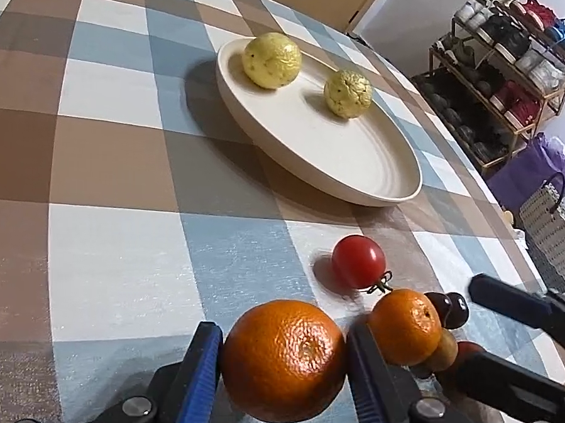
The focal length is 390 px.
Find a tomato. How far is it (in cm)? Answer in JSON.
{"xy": [357, 257], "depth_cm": 23.3}
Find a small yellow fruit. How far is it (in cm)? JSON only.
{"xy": [270, 59], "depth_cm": 31.6}
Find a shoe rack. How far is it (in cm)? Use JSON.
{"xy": [518, 133], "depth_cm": 157.6}
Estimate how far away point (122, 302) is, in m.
0.16
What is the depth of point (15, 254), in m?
0.14
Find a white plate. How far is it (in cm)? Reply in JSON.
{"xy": [361, 161], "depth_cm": 36.9}
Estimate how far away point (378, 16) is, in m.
2.78
